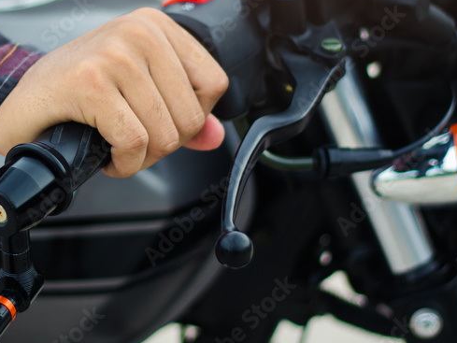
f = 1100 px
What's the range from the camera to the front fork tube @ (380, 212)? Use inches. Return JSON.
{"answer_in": 32.4}
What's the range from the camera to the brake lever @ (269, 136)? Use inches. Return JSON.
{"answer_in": 26.8}
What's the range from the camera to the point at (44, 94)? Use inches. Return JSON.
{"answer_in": 27.3}
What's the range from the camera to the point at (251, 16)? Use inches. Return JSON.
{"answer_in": 29.1}
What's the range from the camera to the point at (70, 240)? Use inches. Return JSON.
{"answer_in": 33.1}
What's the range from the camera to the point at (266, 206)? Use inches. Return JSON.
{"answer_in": 34.9}
